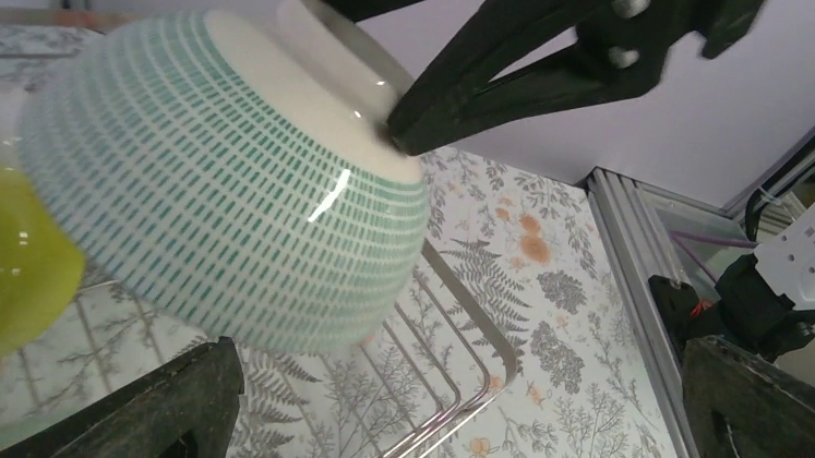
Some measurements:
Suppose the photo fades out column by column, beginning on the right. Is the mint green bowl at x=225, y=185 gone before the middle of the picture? No.
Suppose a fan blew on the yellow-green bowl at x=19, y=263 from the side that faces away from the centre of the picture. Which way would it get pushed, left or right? Right.
